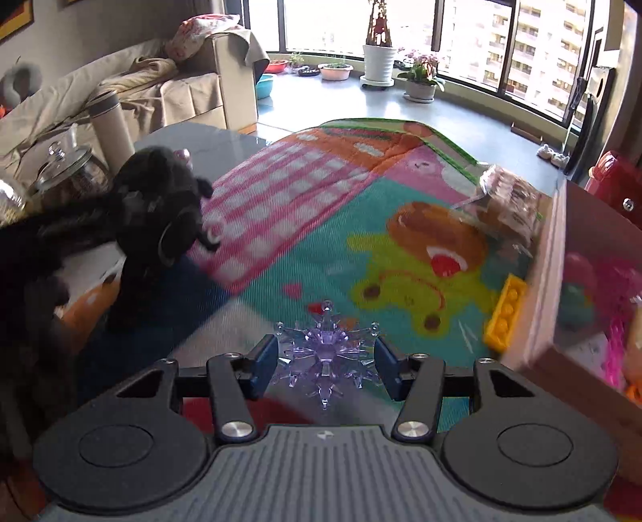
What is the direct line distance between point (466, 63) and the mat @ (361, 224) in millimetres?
around 2897 mm
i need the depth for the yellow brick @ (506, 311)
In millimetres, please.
around 176 mm
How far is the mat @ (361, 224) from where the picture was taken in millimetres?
around 250 mm
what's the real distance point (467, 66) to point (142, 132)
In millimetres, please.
around 2689 mm
